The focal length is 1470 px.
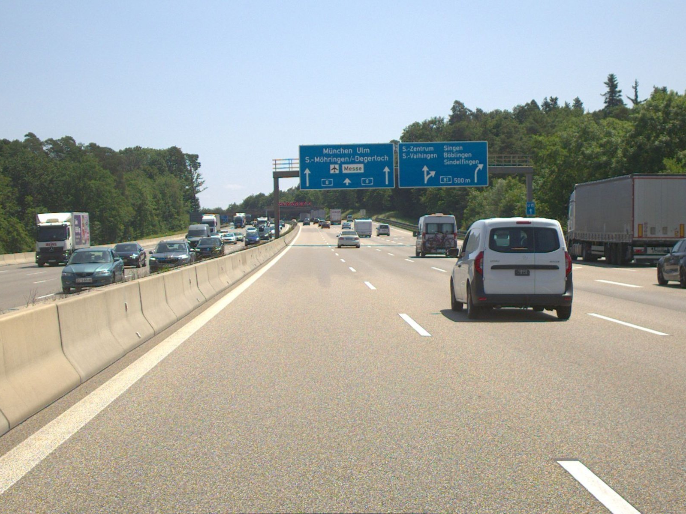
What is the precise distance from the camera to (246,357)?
18.1 m

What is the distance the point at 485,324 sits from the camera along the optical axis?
80.1ft

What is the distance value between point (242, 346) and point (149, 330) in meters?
1.40

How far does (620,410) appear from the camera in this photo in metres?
12.8

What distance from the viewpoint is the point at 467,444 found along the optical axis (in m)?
10.7

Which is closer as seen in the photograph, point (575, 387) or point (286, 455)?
point (286, 455)

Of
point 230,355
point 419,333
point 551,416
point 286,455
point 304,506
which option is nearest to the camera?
point 304,506

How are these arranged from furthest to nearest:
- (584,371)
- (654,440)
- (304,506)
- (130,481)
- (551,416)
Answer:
(584,371) → (551,416) → (654,440) → (130,481) → (304,506)

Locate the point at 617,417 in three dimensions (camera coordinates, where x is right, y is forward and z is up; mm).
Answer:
(2289, 12276, -1332)

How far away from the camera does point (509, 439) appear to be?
10971 millimetres

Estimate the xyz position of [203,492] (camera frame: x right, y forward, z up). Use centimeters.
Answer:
(-82, 868, -139)

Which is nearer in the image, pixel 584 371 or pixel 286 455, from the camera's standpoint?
pixel 286 455

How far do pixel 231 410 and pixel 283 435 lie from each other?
159 centimetres

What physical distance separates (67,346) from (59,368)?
0.71 meters

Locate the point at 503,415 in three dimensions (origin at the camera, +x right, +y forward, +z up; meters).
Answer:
(1.35, 12.39, -1.32)

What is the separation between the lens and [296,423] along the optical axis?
11865 mm

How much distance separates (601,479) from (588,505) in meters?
0.92

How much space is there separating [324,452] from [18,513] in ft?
9.33

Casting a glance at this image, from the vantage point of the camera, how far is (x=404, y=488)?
8.91 m

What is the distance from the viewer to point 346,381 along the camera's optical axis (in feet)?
49.7

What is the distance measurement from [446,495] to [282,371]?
7.80 m

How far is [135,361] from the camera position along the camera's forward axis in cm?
1725

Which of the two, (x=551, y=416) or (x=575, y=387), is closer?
(x=551, y=416)
